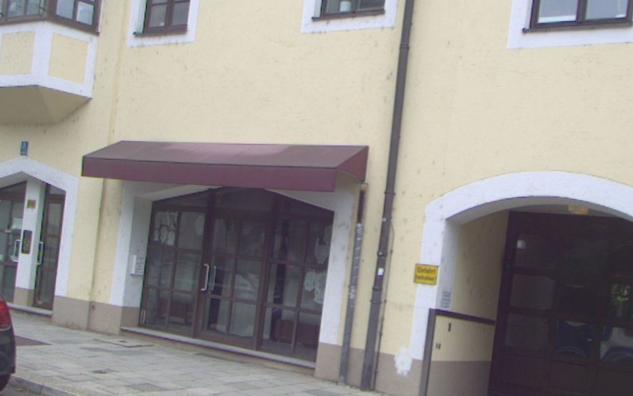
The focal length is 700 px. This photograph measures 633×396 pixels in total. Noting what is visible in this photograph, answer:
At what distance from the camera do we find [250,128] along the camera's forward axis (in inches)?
436

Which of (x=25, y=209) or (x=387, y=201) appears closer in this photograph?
(x=387, y=201)

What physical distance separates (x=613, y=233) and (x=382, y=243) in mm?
3985

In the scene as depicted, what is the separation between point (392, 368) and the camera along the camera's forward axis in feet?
30.2

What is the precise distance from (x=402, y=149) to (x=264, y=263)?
2.89m

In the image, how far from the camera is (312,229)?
36.1 feet

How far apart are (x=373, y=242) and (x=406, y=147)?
1.32 metres

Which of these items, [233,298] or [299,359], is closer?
[299,359]

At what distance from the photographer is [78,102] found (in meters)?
12.9

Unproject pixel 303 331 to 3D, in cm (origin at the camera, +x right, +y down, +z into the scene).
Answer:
(-19, 198, 1061)

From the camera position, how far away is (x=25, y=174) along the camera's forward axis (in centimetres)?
1379

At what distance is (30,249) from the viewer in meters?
13.6

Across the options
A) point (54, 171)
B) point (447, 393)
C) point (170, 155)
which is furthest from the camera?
point (54, 171)

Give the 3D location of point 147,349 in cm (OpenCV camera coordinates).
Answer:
(-262, 226, 1068)

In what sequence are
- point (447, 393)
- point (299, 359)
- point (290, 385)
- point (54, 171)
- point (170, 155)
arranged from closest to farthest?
point (290, 385), point (447, 393), point (299, 359), point (170, 155), point (54, 171)

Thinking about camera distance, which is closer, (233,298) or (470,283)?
(470,283)

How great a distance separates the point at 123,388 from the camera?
7455mm

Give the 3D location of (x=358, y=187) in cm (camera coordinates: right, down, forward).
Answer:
(60, -13, 992)

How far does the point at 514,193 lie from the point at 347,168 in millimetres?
2192

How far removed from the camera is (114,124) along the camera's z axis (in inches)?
499

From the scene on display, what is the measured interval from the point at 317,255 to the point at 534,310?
5441 mm

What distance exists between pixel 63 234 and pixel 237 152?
15.3 ft

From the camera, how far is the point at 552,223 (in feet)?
37.2
